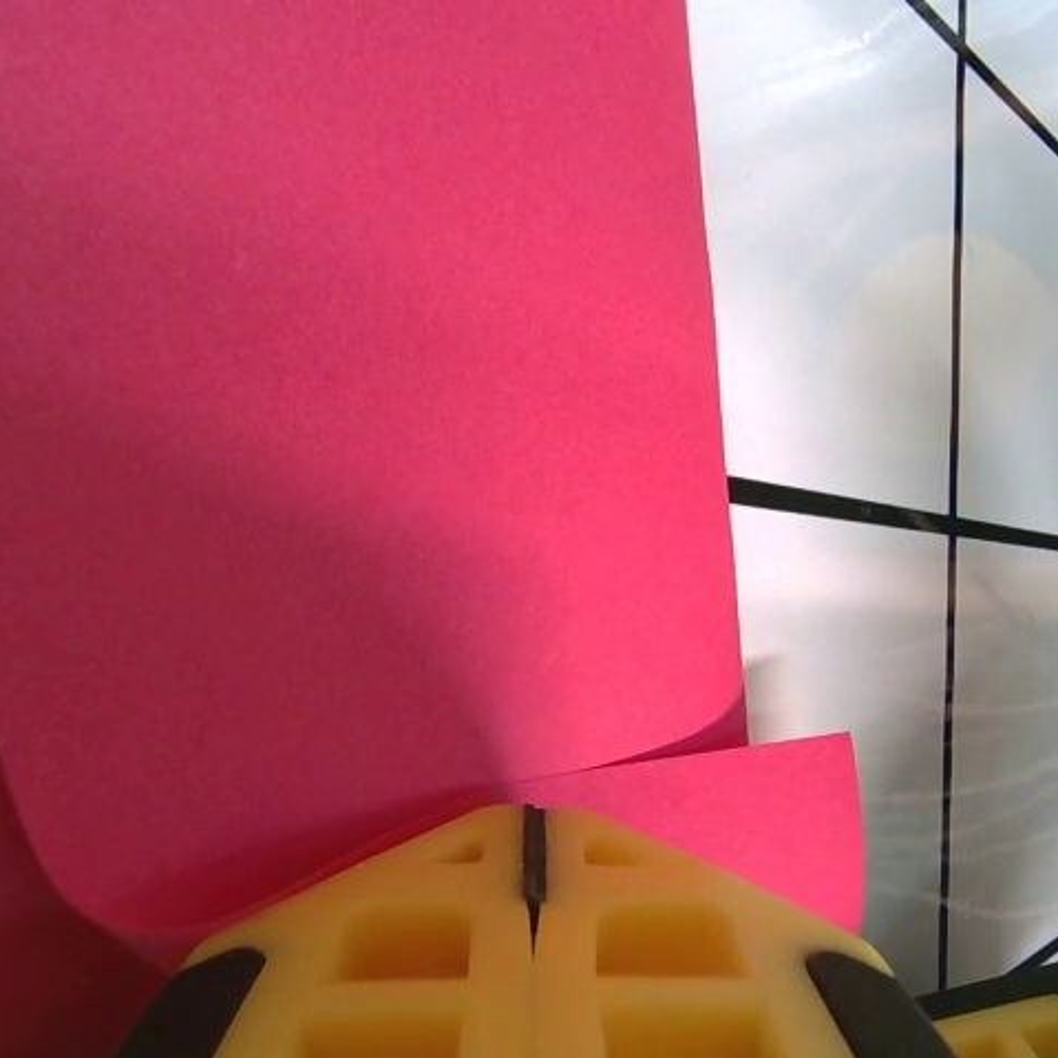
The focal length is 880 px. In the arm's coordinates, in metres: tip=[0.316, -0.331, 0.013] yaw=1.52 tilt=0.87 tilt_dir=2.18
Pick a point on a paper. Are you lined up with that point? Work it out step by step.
Paper: pixel (308, 418)
Going straight down, the gripper lands at: (500, 841)
Offset right in the picture ≈ -0.025 m
Offset up in the picture ≈ 0.045 m
Picture right, in the arm's axes = (cos(yaw), sin(yaw)) = (cos(1.52), sin(1.52)) = (0.051, 0.999)
Picture up, in the arm's axes = (-sin(yaw), cos(yaw)) = (-0.999, 0.051)
Move = offset right · picture right + offset up · picture up = -0.025 · (0.051, 0.999) + 0.045 · (-0.999, 0.051) = (-0.046, -0.023) m
Target = tip + move = (0.316, -0.331) + (-0.046, -0.023) = (0.270, -0.354) m
Length of the move = √((-0.046)² + (-0.023)²) = 0.051 m
Lined up (within 0.02 m)? 0.051 ≥ 0.02, so no
